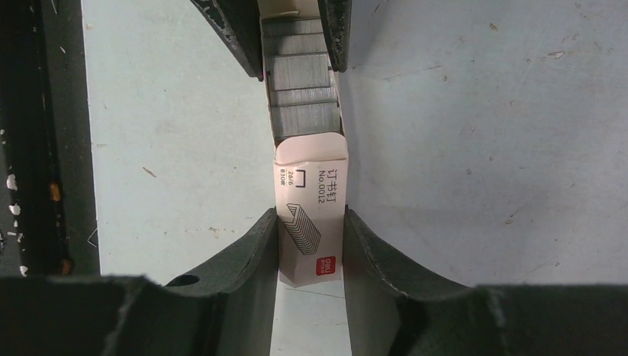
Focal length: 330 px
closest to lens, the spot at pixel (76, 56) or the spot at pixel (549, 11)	the spot at pixel (549, 11)
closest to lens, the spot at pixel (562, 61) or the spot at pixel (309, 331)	the spot at pixel (562, 61)
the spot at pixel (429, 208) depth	6.0 inches
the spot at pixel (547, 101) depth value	5.4 inches
